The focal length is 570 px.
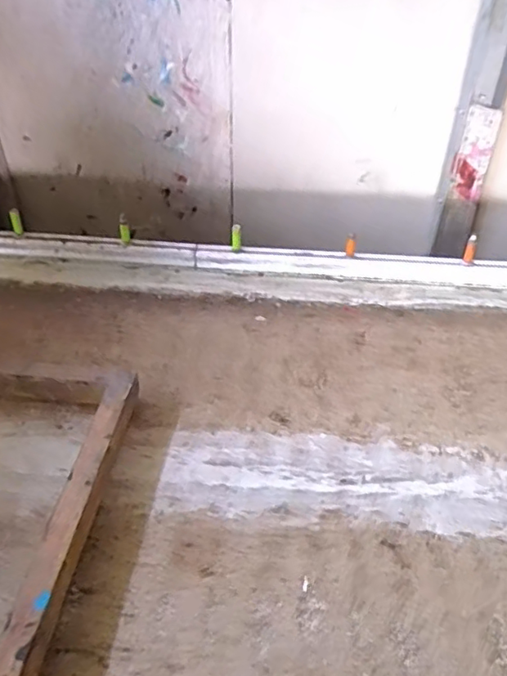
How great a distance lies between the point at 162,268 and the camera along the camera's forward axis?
95.3cm

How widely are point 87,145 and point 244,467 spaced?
95.5 cm

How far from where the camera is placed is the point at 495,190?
124.2cm

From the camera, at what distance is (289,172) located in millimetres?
1289

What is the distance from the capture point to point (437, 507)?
0.609 metres

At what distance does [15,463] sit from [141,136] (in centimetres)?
84.6

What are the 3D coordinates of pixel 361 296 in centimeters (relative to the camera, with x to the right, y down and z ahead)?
(17.1, -6.6, 90.8)

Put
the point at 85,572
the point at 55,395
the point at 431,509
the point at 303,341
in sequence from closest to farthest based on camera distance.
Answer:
1. the point at 85,572
2. the point at 431,509
3. the point at 55,395
4. the point at 303,341

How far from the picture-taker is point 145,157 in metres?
1.281

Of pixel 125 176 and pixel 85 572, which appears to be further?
pixel 125 176

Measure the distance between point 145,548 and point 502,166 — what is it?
3.509ft

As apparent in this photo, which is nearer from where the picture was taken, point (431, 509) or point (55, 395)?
point (431, 509)

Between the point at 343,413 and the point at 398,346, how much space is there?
15.8 cm

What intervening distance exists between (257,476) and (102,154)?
956 mm

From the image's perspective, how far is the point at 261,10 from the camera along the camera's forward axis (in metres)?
1.091

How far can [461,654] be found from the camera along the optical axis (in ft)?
1.625

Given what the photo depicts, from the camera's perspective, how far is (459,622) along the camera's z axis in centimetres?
51.7

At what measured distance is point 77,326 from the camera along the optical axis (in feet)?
2.752

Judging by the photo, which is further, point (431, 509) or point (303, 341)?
point (303, 341)

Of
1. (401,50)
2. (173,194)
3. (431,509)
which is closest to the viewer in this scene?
(431,509)

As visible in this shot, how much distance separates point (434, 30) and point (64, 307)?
0.853 m

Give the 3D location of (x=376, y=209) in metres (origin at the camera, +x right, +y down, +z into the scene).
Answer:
(0.277, -0.290, 1.299)

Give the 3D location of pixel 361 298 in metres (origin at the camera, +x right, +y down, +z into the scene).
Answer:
(0.169, -0.062, 0.905)
